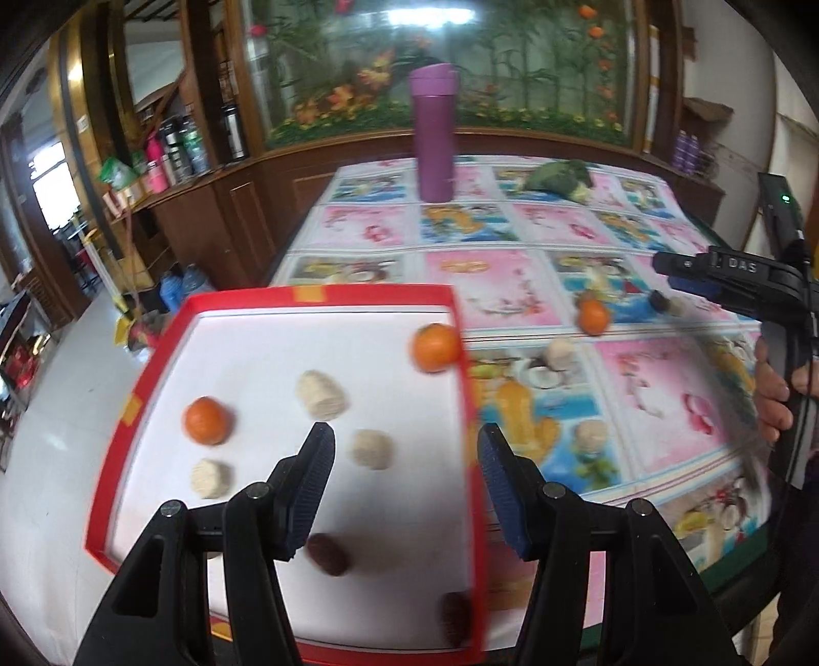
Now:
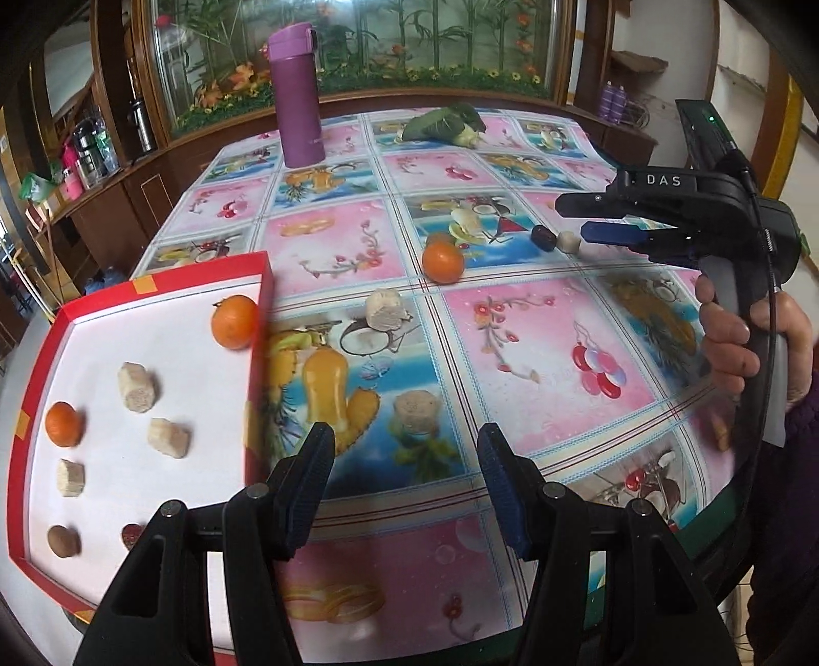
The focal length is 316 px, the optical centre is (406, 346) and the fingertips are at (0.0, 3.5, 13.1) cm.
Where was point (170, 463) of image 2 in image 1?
[368, 474]
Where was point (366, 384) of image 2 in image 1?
[549, 413]
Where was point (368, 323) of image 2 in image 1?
[547, 362]
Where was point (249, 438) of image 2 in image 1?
[469, 454]
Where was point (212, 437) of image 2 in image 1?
[418, 450]
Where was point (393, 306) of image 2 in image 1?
[569, 351]
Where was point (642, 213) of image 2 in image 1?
[723, 285]
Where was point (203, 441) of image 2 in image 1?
[407, 454]
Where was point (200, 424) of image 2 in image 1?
[400, 438]
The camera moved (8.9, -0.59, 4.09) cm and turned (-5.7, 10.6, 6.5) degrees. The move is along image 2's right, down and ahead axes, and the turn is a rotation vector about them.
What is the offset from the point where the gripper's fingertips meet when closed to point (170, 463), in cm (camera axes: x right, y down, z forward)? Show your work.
Match in image 1: (368, 474)
Lens distortion: too large to triangulate
Depth: about 13.9 cm
Right of the camera: about -13.9 cm
Down from the camera: about 6.9 cm
From the fingertips = (right, down, depth) - fingertips = (-13.9, 6.9, 13.9) - (0.0, 3.5, 13.1) = (-13.9, 3.4, 0.8) cm
Between the fingers? no
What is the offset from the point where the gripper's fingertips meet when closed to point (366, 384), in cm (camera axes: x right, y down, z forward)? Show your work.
Match in image 1: (549, 413)
Lens distortion: too large to triangulate
Depth: about 18.3 cm
Right of the camera = (x - centre x) * depth / focal length = (366 - 406) * 18.3 / 316 = -2.3 cm
Down from the camera = (y - centre y) * depth / focal length = (384 - 346) * 18.3 / 316 = 2.2 cm
From the fingertips = (right, down, depth) - fingertips = (-2.3, 2.2, 18.3) - (0.0, 3.5, 13.1) = (-2.3, -1.3, 5.2) cm
Between the fingers? no
